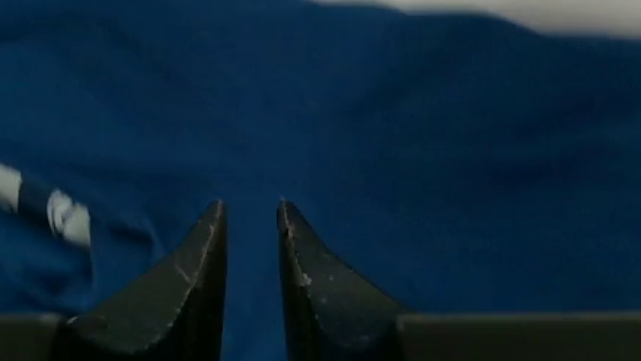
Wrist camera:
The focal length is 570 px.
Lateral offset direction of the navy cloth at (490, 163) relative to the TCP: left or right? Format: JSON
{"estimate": "right"}
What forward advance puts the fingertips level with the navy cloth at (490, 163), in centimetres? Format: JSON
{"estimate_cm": 5.5}
